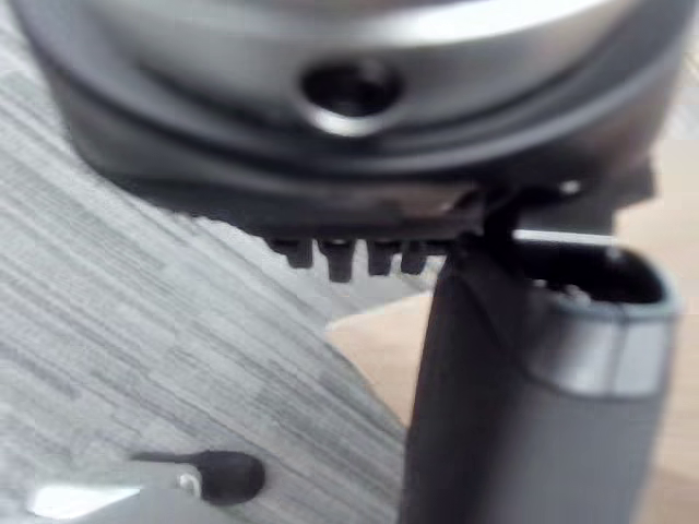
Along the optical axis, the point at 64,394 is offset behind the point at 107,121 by 41.4cm.
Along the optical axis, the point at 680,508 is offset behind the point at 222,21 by 17.9cm.
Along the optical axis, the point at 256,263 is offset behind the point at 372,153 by 55.2cm.
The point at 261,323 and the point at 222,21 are 58.2cm apart.
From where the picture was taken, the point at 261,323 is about 58.6cm away.
